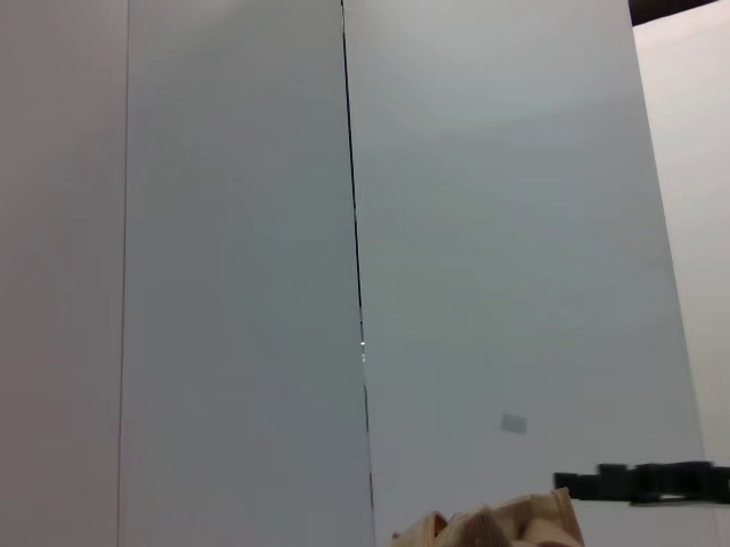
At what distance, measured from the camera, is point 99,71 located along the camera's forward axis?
646 mm

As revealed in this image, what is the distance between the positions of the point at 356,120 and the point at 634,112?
0.387 metres

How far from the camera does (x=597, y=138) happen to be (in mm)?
898

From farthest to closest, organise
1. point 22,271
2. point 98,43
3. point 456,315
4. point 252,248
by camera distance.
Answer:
point 456,315, point 252,248, point 98,43, point 22,271

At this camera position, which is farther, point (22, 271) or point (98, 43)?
point (98, 43)

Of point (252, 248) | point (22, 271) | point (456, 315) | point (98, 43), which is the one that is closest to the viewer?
point (22, 271)

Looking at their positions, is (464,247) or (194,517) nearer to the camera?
(194,517)

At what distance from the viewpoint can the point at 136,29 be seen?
0.698 meters

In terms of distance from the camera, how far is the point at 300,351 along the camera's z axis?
0.816 m

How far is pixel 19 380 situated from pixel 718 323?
2370mm

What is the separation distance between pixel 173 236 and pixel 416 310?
38.6 cm

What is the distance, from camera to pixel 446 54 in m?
1.007

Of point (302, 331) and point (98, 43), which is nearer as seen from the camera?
point (98, 43)

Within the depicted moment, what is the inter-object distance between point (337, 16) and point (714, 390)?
6.231 ft

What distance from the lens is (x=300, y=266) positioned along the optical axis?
856 millimetres

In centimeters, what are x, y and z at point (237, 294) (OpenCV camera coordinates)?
(-12.8, 1.9, 74.1)

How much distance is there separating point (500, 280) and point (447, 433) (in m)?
0.211

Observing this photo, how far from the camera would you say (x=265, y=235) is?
806 mm

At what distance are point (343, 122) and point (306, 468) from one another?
0.518m

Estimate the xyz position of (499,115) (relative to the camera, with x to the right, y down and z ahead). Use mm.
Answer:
(194, -221, 956)

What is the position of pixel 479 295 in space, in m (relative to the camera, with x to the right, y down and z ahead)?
(0.162, 0.026, 0.922)

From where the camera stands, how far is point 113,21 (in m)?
0.674

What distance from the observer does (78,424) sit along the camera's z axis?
547 millimetres
